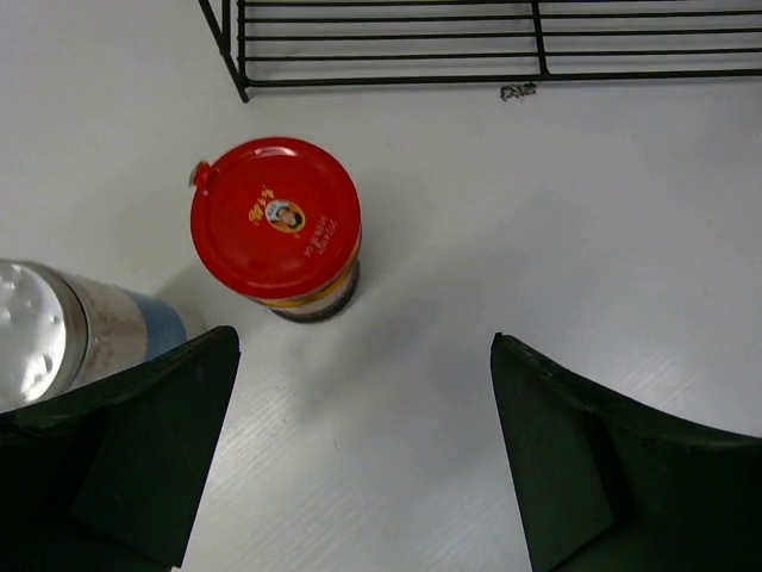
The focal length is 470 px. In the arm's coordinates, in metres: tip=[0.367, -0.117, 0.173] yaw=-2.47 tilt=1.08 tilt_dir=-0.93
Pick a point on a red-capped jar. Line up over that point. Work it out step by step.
Red-capped jar: at (276, 229)
Where the gripper would land: (358, 364)
Offset right in the image: about -0.034 m
Offset up in the image: about 0.045 m
Image right, in the arm's axes = (cos(yaw), sin(yaw)) = (cos(-2.47), sin(-2.47)) = (-0.783, -0.622)
Image up, in the arm's axes = (-sin(yaw), cos(yaw)) = (0.622, -0.783)
Move = offset right * image right + offset up * image up = -0.034 * (-0.783, -0.622) + 0.045 * (0.622, -0.783) = (0.055, -0.014) m
Goal = tip + move = (0.367, -0.117) + (0.055, -0.014) = (0.422, -0.131) m
Length of the move = sqrt(0.055^2 + (-0.014)^2) = 0.057 m
Lined up to begin with (within 0.02 m)? 0.057 >= 0.02, so no
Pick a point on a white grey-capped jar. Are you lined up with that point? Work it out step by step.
White grey-capped jar: at (73, 330)
Where the gripper would land: (358, 364)
Offset right in the image: about -0.099 m
Offset up in the image: about 0.004 m
Image right, in the arm's axes = (cos(yaw), sin(yaw)) = (cos(-2.47), sin(-2.47)) = (-0.783, -0.622)
Image up, in the arm's axes = (-sin(yaw), cos(yaw)) = (0.622, -0.783)
Move = offset right * image right + offset up * image up = -0.099 * (-0.783, -0.622) + 0.004 * (0.622, -0.783) = (0.080, 0.058) m
Goal = tip + move = (0.367, -0.117) + (0.080, 0.058) = (0.447, -0.059) m
Length of the move = sqrt(0.080^2 + 0.058^2) = 0.099 m
Lined up (within 0.02 m)? 0.099 >= 0.02, so no
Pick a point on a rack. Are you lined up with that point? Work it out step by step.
Rack: at (292, 42)
Where the gripper would land: (358, 364)
Offset right in the image: about -0.053 m
Offset up in the image: about 0.229 m
Image right, in the arm's axes = (cos(yaw), sin(yaw)) = (cos(-2.47), sin(-2.47)) = (-0.783, -0.622)
Image up, in the arm's axes = (-sin(yaw), cos(yaw)) = (0.622, -0.783)
Move = offset right * image right + offset up * image up = -0.053 * (-0.783, -0.622) + 0.229 * (0.622, -0.783) = (0.184, -0.146) m
Goal = tip + move = (0.367, -0.117) + (0.184, -0.146) = (0.551, -0.263) m
Length of the move = sqrt(0.184^2 + (-0.146)^2) = 0.235 m
Lined up (within 0.02 m)? 0.235 >= 0.02, so no
